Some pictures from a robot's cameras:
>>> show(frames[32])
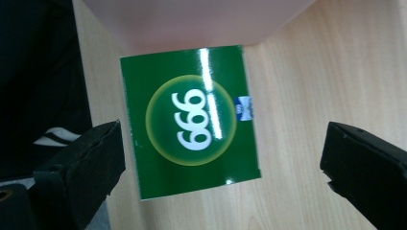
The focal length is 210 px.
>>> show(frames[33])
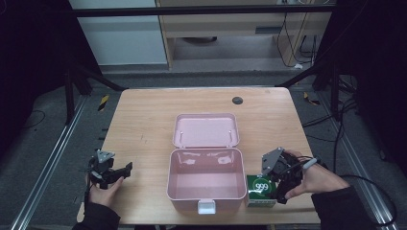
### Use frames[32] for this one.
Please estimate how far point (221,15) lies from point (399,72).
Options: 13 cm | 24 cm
24 cm

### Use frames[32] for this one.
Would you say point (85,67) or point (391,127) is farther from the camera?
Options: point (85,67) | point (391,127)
point (391,127)

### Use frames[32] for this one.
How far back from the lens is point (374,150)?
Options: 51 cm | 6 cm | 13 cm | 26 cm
6 cm

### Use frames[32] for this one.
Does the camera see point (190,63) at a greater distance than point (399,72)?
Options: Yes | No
No

